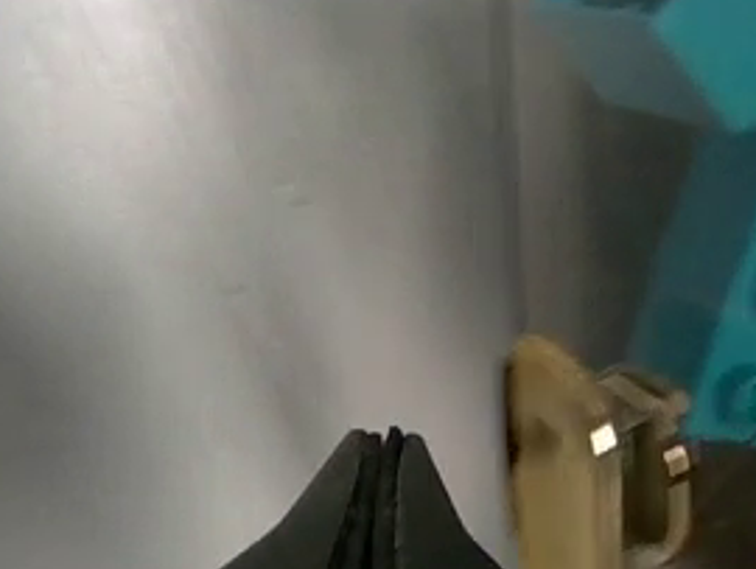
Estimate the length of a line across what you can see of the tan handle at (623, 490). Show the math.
Real span ≈ 2.3 cm
Edge pixels: (511, 495), (693, 488)
Span in the image = sqrt((693 - 511)^2 + (495 - 488)^2) = 182 px
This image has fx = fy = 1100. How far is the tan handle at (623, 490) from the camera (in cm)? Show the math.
Depth = focal length * real span / span in the image = 1100 * 2.3 / 182 = 13.9 cm
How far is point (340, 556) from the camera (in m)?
0.099
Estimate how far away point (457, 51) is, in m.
0.238
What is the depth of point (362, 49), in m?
0.230
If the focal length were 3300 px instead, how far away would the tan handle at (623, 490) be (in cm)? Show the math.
Depth = focal length * real span / span in the image = 3300 * 2.3 / 182 = 41.7 cm
